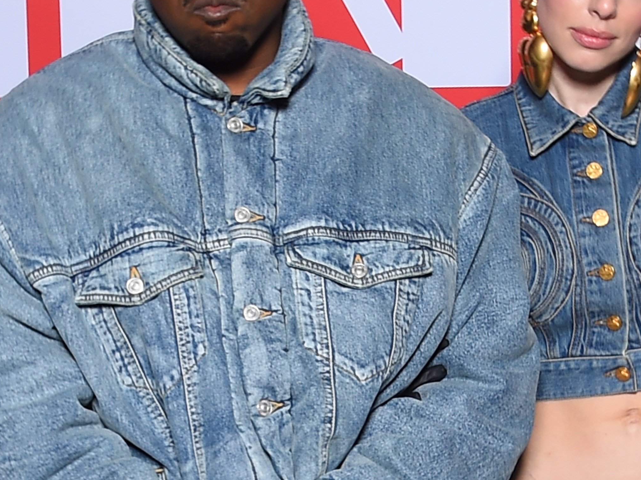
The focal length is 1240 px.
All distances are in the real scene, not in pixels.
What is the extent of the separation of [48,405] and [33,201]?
0.24m

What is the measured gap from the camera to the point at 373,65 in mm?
1669

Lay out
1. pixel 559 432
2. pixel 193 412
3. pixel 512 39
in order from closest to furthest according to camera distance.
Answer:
pixel 193 412 < pixel 559 432 < pixel 512 39

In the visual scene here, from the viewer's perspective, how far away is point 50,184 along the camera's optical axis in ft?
4.91

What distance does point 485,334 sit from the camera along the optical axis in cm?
156

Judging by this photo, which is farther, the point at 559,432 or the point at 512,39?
the point at 512,39

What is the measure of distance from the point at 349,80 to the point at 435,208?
0.68 feet

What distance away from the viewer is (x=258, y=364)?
1477 mm

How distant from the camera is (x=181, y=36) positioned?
1524mm

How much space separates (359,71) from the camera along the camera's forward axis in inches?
64.5

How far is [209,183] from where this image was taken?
1512 millimetres

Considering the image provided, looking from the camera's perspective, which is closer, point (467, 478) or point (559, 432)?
point (467, 478)

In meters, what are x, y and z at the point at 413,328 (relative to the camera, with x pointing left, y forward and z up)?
(-0.12, 1.52, -0.11)

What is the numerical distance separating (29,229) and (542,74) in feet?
2.61

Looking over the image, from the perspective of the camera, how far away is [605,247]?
1.78 m

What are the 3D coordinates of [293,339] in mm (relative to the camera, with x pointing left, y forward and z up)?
(32, 1505, -120)

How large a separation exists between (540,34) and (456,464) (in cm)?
69

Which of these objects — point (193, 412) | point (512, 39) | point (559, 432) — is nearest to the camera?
point (193, 412)

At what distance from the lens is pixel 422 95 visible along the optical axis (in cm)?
166

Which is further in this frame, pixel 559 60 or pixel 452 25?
pixel 452 25

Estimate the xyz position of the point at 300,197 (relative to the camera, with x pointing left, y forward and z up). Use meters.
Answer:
(0.02, 1.53, 0.05)

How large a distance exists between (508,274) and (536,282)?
22 cm

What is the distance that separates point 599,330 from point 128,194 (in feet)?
2.37
